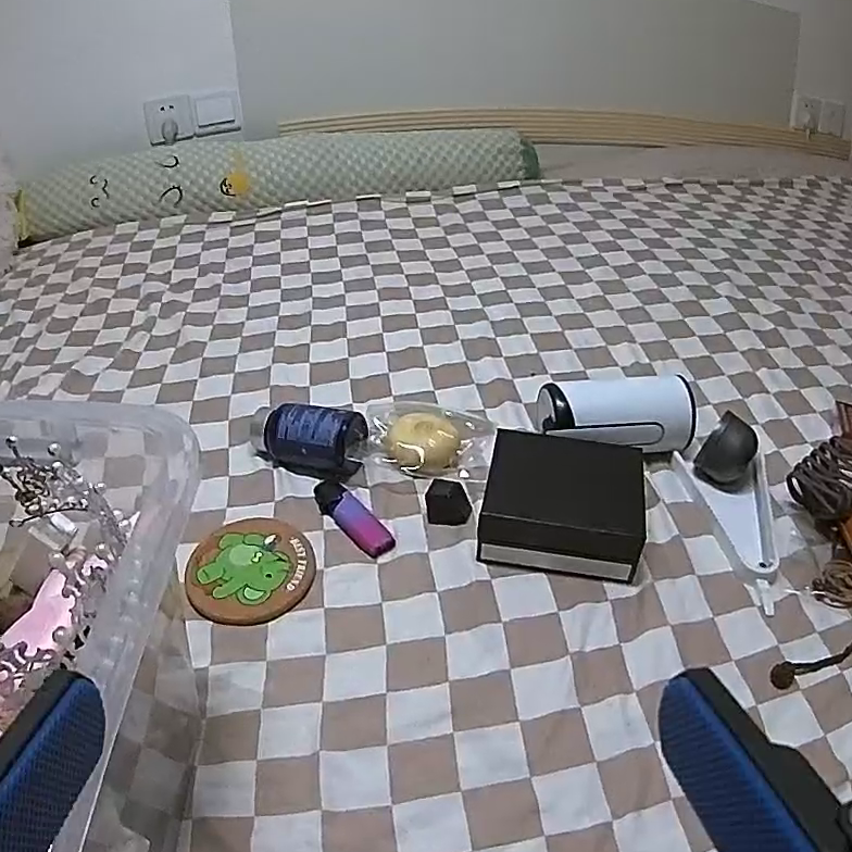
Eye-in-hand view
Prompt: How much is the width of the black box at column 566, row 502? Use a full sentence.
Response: In reality, the black box at column 566, row 502 is 114 millimeters wide.

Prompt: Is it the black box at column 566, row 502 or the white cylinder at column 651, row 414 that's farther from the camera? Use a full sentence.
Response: Of the black box at column 566, row 502 and the white cylinder at column 651, row 414, the one sitting further away is the white cylinder.

